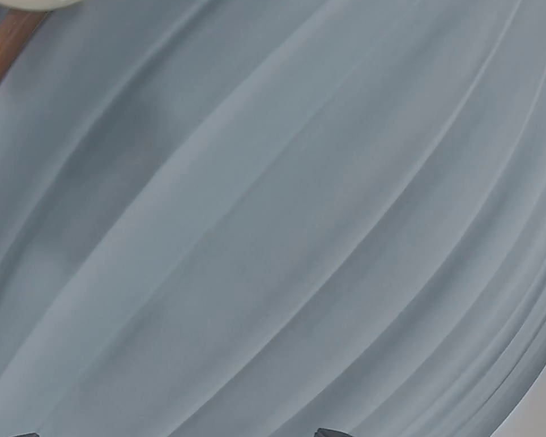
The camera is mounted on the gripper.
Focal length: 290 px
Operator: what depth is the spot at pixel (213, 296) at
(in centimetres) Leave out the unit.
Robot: 33.8
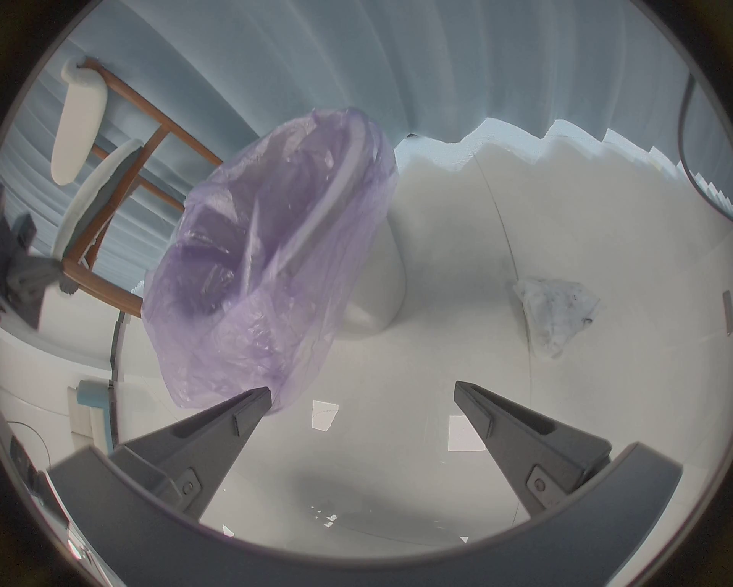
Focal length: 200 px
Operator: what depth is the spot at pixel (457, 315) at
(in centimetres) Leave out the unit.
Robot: 27.1
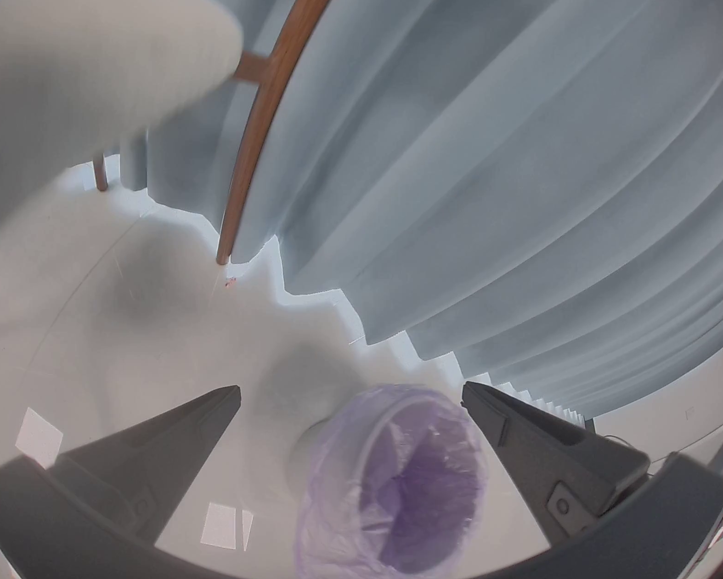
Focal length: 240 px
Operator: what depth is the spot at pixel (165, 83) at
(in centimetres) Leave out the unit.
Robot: 19.0
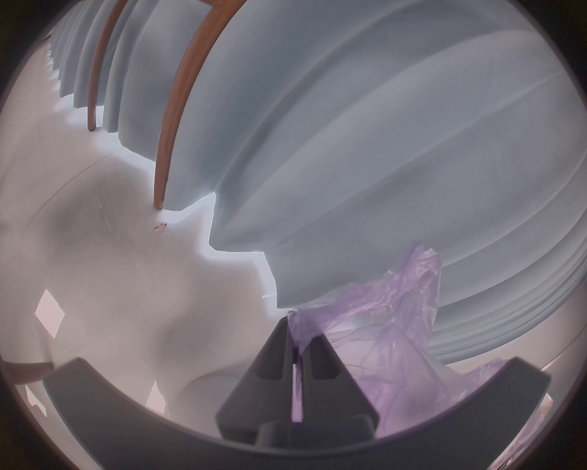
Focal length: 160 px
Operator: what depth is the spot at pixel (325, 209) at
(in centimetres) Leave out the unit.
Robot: 25.7
